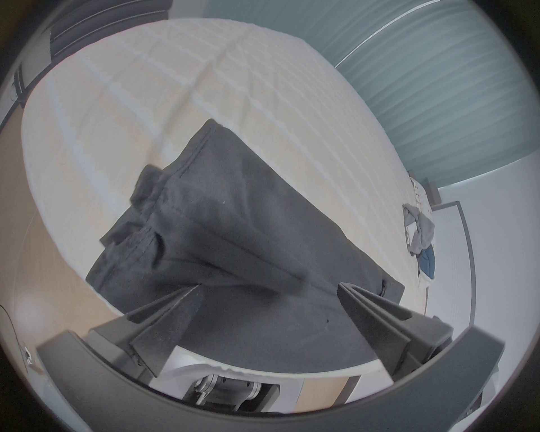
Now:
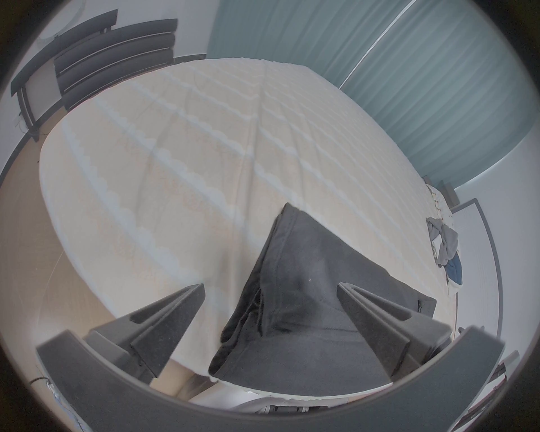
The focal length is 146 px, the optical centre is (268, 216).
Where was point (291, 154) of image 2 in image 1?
[241, 92]
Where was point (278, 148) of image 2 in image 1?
[228, 85]
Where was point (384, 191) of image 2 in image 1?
[353, 156]
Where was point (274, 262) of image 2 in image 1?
[178, 171]
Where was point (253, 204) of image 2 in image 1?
[178, 123]
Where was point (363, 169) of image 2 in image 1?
[331, 129]
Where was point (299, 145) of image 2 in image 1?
[254, 87]
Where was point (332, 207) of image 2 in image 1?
[277, 145]
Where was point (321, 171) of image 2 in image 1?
[273, 113]
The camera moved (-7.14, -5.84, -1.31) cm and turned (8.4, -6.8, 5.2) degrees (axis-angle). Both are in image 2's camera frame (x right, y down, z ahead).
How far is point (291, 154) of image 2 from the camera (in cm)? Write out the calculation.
In image 1: (241, 92)
Lens distortion: too large to triangulate
Depth ≈ 22.3 cm
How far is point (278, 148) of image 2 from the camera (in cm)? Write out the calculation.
In image 1: (228, 85)
Lens distortion: too large to triangulate
Depth ≈ 21.8 cm
